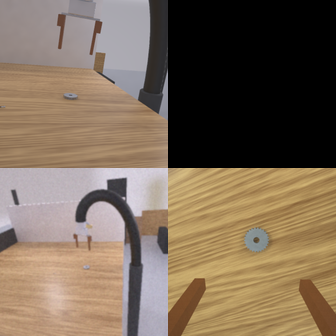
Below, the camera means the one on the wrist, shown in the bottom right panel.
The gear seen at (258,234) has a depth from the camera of 0.266 metres.
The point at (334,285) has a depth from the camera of 0.295 metres.
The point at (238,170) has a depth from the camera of 0.245 metres.
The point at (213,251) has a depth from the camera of 0.289 metres.
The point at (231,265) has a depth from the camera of 0.295 metres.
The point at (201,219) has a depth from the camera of 0.272 metres.
